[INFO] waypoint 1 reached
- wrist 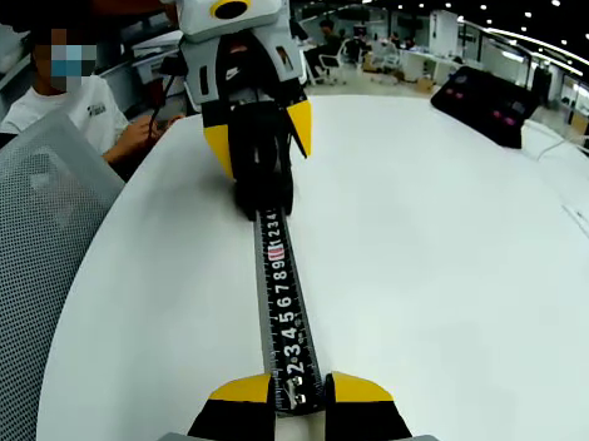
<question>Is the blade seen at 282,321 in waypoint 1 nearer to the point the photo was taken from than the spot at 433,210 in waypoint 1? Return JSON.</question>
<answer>{"value": true}</answer>
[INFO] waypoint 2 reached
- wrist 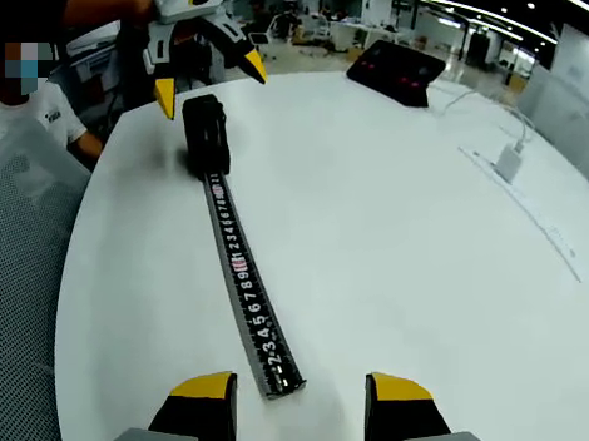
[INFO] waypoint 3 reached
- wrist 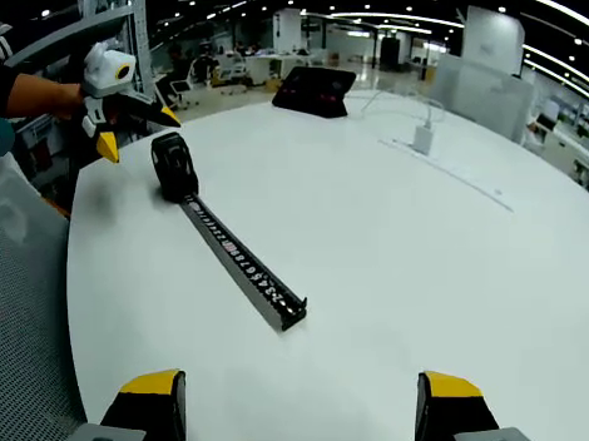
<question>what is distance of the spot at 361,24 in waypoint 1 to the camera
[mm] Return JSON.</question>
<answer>{"value_mm": 3889}</answer>
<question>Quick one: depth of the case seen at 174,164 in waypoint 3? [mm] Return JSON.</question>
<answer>{"value_mm": 330}</answer>
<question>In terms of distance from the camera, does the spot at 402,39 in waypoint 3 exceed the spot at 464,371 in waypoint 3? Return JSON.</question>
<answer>{"value": true}</answer>
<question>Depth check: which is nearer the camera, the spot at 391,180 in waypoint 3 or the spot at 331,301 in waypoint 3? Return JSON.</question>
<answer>{"value": "spot at 331,301 in waypoint 3"}</answer>
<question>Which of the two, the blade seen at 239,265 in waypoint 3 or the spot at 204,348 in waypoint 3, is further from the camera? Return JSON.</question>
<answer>{"value": "blade seen at 239,265 in waypoint 3"}</answer>
